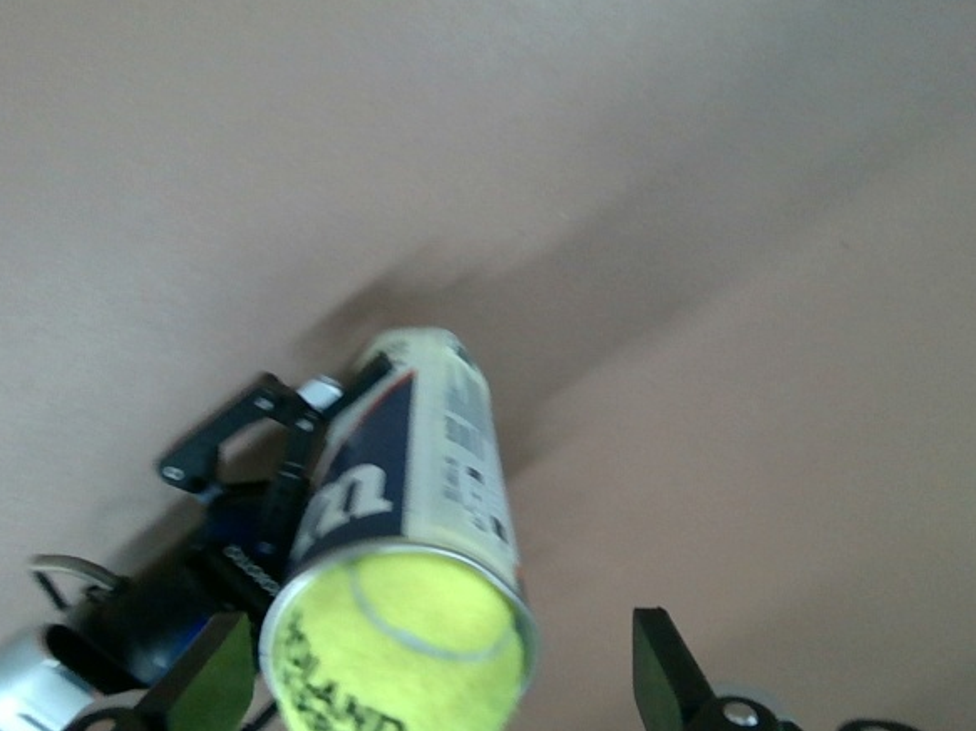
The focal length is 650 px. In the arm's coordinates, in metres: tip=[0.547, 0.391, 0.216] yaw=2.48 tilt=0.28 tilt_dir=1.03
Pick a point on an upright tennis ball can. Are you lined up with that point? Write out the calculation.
Upright tennis ball can: pixel (422, 457)
Where the gripper would land: (443, 610)
Error right in the image ≈ -0.006 m
Error up in the image ≈ 0.019 m
Image right, in the arm's axes = (cos(yaw), sin(yaw)) = (cos(2.48), sin(2.48)) = (-0.789, 0.614)
Image up, in the arm's axes = (-sin(yaw), cos(yaw)) = (-0.614, -0.789)
Move = error right × image right + error up × image up = -0.006 × (-0.789, 0.614) + 0.019 × (-0.614, -0.789) = (-0.007, -0.019) m
New position = tip + move = (0.547, 0.391) + (-0.007, -0.019) = (0.540, 0.372) m
Length of the move = √((-0.007)² + (-0.019)²) = 0.02025 m
Lined up (within 0.02 m)? 0.02025 ≥ 0.02, so no
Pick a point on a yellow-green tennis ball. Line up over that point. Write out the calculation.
Yellow-green tennis ball: pixel (394, 658)
Where the gripper would land: (443, 610)
Error right in the image ≈ -0.012 m
Error up in the image ≈ -0.012 m
Image right, in the arm's axes = (cos(yaw), sin(yaw)) = (cos(2.48), sin(2.48)) = (-0.789, 0.614)
Image up, in the arm's axes = (-sin(yaw), cos(yaw)) = (-0.614, -0.789)
Move = error right × image right + error up × image up = -0.012 × (-0.789, 0.614) + (-0.012) × (-0.614, -0.789) = (0.017, 0.002) m
New position = tip + move = (0.547, 0.391) + (0.017, 0.002) = (0.564, 0.393) m
Length of the move = √(0.017² + 0.002²) = 0.017 m
Lined up before the move (within 0.02 m)? 0.017 < 0.02, so yes
